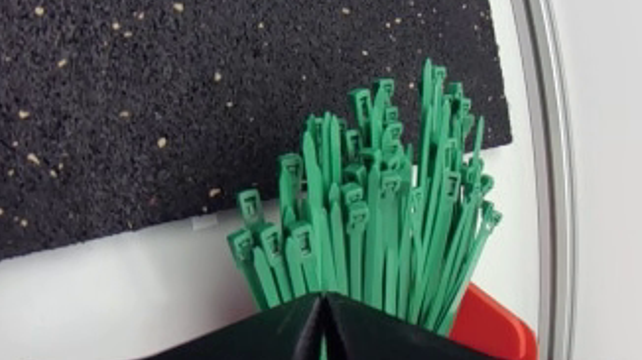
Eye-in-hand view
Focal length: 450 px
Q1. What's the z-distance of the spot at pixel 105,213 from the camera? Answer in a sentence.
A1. The distance between the lens and the spot at pixel 105,213 is 0.192 metres.

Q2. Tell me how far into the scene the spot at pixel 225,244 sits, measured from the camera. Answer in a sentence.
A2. As far as I can tell, the spot at pixel 225,244 is 0.243 metres from the camera.

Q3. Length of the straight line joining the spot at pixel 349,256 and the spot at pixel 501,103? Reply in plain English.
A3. Straight-line distance, the spot at pixel 349,256 to the spot at pixel 501,103: 0.291 metres.

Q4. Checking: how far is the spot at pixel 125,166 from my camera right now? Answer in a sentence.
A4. Relative to the camera, the spot at pixel 125,166 sits at a depth of 0.198 metres.

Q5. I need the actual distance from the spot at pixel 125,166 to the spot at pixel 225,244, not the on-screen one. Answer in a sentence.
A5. The estimated distance from the spot at pixel 225,244 to the spot at pixel 125,166 is 0.074 metres.

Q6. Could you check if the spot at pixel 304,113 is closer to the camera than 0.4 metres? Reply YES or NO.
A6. YES

